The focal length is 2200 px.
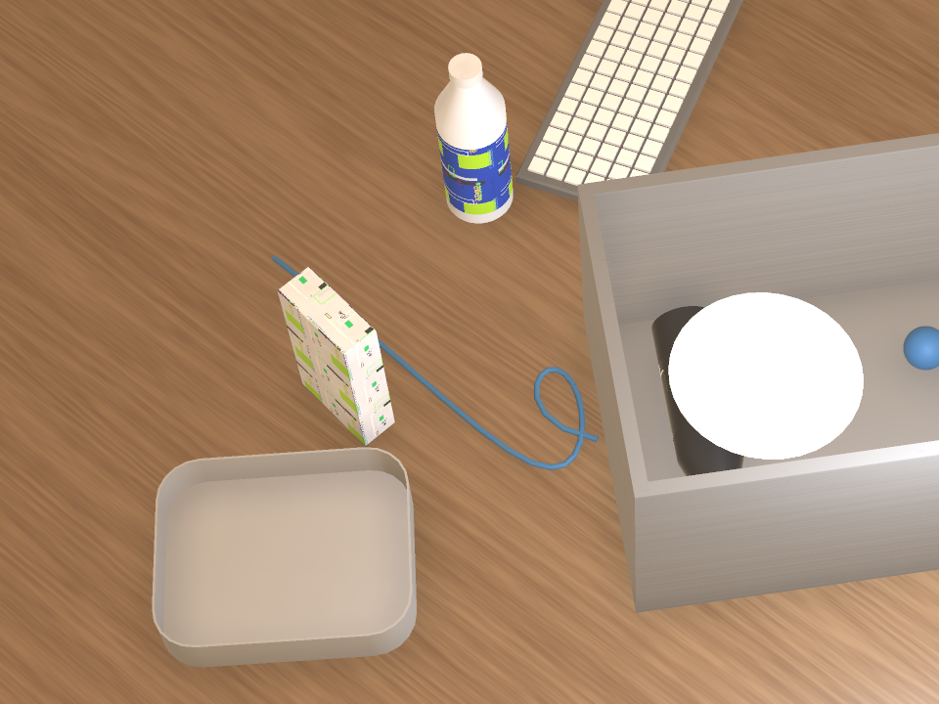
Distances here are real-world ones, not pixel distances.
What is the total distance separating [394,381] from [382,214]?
187 mm

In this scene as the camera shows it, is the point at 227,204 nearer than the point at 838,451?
No

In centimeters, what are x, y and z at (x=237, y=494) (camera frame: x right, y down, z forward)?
(-20.9, 12.8, 197.4)

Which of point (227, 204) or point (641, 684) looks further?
point (227, 204)

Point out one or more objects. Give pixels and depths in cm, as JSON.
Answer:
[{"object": "tray", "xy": [285, 557], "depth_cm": 193.9}, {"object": "plate", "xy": [766, 375], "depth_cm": 192.9}]

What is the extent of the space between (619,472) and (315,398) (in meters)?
0.328

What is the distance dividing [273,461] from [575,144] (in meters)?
0.443

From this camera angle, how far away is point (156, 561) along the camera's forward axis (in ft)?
6.237

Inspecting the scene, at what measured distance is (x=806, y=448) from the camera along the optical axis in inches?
74.03

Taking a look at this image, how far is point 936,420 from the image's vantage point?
1963mm

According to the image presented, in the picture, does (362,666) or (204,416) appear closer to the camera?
(362,666)

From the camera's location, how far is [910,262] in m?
2.007

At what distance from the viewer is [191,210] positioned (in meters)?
2.140

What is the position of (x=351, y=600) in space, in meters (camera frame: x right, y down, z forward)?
(-0.103, 0.217, 1.913)

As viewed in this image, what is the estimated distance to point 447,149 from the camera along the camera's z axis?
202.0 cm

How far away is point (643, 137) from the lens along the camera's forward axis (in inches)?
83.86

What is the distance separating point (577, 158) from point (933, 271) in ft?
1.165

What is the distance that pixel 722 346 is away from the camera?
1945 millimetres
